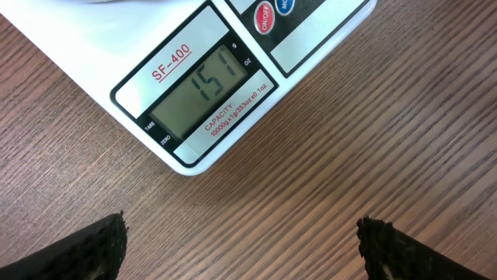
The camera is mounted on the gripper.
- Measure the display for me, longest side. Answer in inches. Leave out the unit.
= 2.0
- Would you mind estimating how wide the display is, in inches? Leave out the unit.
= 0.7
